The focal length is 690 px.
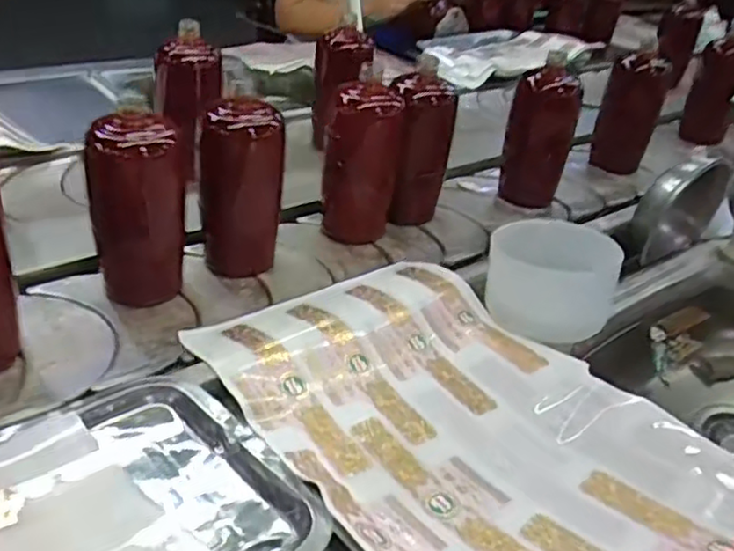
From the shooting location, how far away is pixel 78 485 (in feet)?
1.369

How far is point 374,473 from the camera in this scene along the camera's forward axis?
0.507m

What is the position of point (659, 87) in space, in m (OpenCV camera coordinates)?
(0.437, -0.280, 1.043)

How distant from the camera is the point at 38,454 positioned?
1.417ft

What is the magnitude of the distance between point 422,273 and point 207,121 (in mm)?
264

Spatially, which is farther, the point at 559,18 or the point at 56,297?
the point at 559,18

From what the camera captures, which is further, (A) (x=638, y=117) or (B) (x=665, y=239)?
(A) (x=638, y=117)

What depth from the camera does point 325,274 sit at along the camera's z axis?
72.8cm

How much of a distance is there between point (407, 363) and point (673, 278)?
492 millimetres

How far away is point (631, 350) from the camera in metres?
0.959

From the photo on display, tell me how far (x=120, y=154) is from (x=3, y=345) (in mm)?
180

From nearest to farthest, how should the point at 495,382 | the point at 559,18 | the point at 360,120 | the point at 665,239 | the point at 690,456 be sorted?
the point at 690,456, the point at 495,382, the point at 360,120, the point at 665,239, the point at 559,18

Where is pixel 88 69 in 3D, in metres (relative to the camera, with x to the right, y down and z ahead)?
(-0.529, -0.391, 1.293)

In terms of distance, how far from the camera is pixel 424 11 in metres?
1.715

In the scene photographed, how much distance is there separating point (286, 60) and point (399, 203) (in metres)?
0.807

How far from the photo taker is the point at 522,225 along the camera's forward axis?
678 millimetres

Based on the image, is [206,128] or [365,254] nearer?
[206,128]

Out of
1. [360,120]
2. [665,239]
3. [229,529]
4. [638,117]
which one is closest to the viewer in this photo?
[229,529]

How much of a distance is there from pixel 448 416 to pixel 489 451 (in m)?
0.047

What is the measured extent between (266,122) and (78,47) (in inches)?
42.24

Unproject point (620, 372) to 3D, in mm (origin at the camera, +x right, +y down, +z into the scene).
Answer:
(357, 137, 984)

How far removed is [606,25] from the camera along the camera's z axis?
1993mm

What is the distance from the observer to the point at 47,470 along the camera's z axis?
16.77 inches
